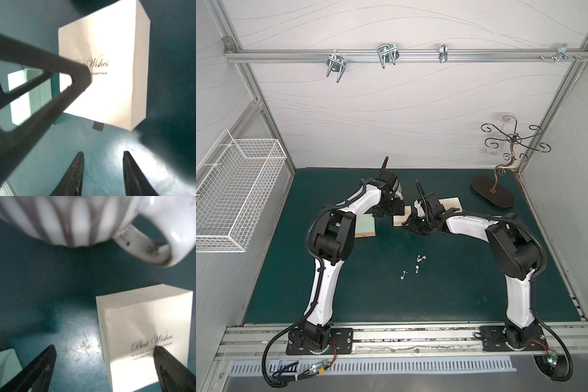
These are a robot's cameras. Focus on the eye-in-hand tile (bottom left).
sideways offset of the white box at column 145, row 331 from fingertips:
Right: 0.031 metres.
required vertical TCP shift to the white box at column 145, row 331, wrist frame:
Up: 0.022 metres.
